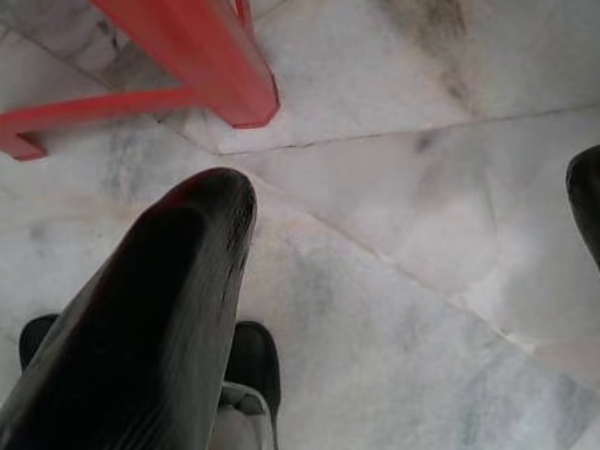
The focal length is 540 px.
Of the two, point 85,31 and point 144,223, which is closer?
point 144,223

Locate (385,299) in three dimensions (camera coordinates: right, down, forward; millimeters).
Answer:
(99, 85, 622)

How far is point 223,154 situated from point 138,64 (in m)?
0.150

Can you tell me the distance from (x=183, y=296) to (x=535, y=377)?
25.15 inches

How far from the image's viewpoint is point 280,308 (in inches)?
24.77

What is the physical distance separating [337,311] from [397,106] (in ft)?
0.819

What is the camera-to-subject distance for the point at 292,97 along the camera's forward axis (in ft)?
2.064

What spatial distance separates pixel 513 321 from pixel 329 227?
237 millimetres

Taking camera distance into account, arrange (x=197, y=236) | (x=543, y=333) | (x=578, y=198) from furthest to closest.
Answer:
(x=543, y=333)
(x=578, y=198)
(x=197, y=236)

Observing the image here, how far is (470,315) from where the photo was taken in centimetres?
61.5

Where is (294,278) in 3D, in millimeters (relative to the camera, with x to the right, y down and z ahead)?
(-6, 60, 629)

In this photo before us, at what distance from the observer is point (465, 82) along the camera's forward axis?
2.027 ft

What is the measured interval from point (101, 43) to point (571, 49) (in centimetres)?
56.8

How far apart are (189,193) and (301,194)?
0.546 m

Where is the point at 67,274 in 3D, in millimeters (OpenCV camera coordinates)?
(-273, 57, 650)

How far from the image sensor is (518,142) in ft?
2.019

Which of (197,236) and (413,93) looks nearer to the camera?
(197,236)

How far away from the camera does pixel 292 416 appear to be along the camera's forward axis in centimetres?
62.6

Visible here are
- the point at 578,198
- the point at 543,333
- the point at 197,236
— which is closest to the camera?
the point at 197,236

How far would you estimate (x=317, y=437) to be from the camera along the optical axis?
0.623 m

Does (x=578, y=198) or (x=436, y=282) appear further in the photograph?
(x=436, y=282)

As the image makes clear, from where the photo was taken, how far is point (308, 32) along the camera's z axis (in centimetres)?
62.8

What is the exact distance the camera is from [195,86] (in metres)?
0.473
